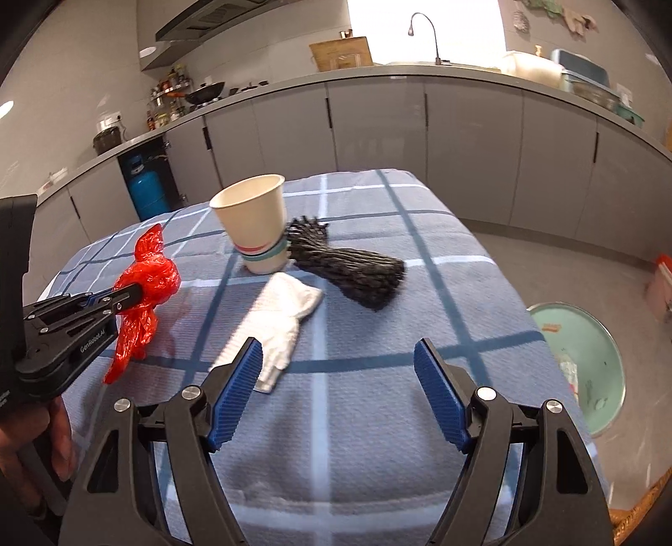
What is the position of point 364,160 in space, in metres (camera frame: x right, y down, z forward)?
(0.127, -0.535, 1.114)

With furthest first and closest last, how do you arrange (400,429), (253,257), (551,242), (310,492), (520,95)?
1. (551,242)
2. (520,95)
3. (253,257)
4. (400,429)
5. (310,492)

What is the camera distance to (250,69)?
4.600 feet

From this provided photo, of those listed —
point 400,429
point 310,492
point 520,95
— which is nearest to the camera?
point 310,492

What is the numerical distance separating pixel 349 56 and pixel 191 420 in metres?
1.674

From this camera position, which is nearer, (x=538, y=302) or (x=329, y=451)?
(x=329, y=451)

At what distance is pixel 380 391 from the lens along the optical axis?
0.149 meters

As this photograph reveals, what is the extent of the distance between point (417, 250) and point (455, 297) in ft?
0.240

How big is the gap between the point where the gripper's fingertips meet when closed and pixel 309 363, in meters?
0.053

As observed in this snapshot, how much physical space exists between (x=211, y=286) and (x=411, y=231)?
229 mm

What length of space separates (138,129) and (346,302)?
8.158 feet

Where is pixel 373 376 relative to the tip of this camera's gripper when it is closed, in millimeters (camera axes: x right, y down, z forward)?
(22, 29, 29)

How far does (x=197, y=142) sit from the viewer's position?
1321 mm

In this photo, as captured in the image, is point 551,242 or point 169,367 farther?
point 551,242

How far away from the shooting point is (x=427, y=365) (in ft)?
0.323

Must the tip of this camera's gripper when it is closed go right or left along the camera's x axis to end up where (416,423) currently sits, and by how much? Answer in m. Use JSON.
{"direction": "right", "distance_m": 0.045}

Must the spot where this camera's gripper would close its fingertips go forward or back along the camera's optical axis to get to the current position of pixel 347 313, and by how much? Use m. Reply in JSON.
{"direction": "forward", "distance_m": 0.076}

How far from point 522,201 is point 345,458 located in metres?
1.249

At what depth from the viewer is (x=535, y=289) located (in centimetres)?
80.8

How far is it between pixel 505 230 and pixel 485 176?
0.297m

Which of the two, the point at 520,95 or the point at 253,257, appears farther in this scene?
the point at 520,95

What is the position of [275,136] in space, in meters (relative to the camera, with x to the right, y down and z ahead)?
(-0.313, -0.715, 1.167)

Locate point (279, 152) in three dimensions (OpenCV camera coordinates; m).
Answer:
(-0.297, -0.643, 1.225)

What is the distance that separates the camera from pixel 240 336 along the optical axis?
0.590 ft

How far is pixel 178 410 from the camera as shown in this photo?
0.200ft

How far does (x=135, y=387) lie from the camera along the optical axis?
157 millimetres

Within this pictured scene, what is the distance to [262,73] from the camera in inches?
55.34
